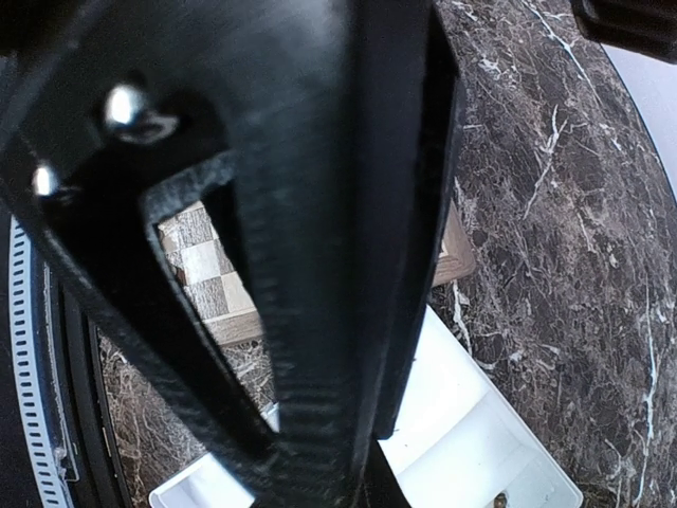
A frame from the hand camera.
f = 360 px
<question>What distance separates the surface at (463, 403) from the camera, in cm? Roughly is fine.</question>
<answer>About 28 cm.</answer>
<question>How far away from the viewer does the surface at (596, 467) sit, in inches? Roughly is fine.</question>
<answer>The camera is 10 in from the surface at (596, 467).</answer>
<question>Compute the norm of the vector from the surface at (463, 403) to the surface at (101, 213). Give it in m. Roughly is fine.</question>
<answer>About 0.31 m apart.</answer>
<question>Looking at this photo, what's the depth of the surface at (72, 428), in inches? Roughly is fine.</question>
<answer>It's roughly 10 in from the lens.</answer>
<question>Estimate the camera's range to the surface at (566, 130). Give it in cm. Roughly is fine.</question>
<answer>That's 34 cm.</answer>
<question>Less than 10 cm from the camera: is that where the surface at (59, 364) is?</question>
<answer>no</answer>
